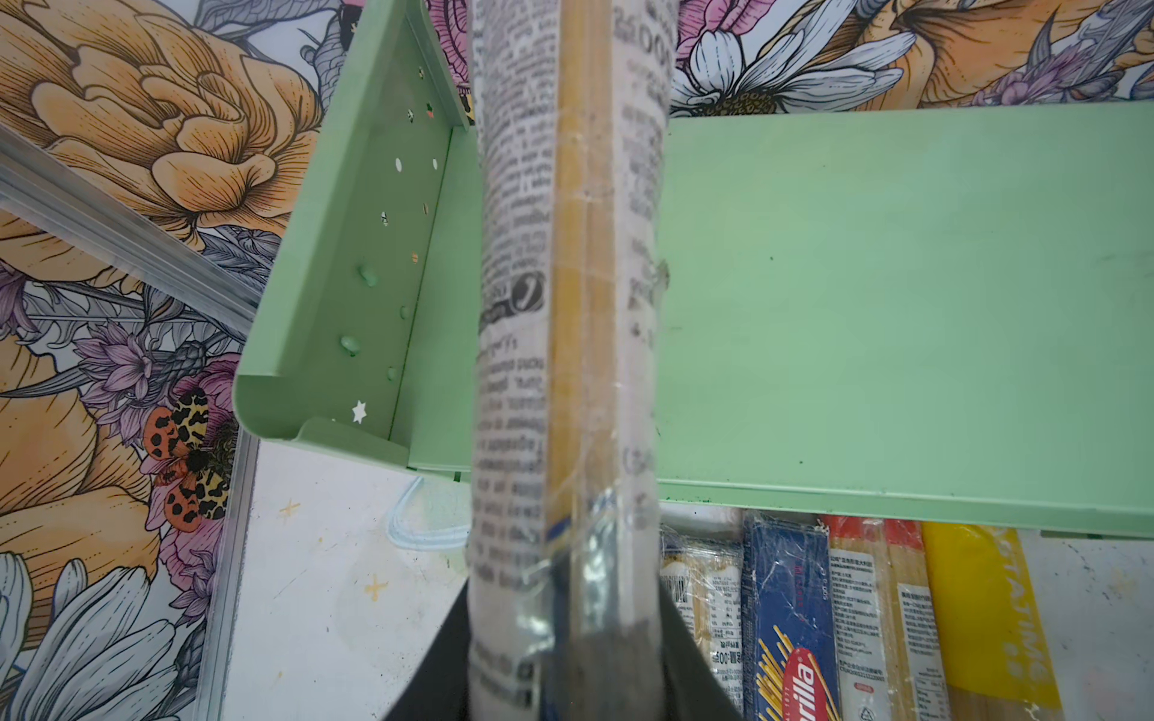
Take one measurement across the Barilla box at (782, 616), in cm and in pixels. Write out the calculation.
Real span ~ 7.2 cm
Endpoints: (743, 617), (832, 615)
Apparent span = sqrt((832 - 743)**2 + (617 - 615)**2) = 89 px
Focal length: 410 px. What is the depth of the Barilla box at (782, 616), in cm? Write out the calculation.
Distance = focal length * real span / apparent span = 410 * 7.2 / 89 = 33.2 cm
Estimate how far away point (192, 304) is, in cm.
50.6
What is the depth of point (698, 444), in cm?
17.4
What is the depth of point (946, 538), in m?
0.36
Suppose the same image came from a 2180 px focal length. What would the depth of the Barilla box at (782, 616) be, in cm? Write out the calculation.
Distance = focal length * real span / apparent span = 2180 * 7.2 / 89 = 176.4 cm
